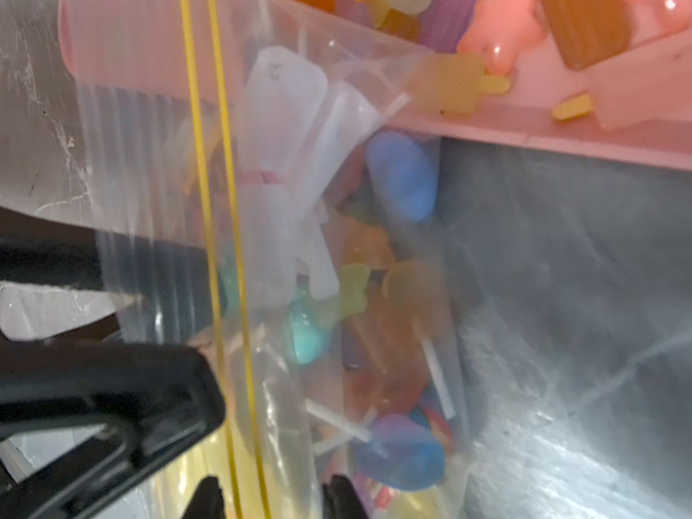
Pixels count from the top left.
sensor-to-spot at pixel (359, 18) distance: 14.9cm
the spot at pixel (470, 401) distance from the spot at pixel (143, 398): 10.3cm
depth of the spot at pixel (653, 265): 12.9cm
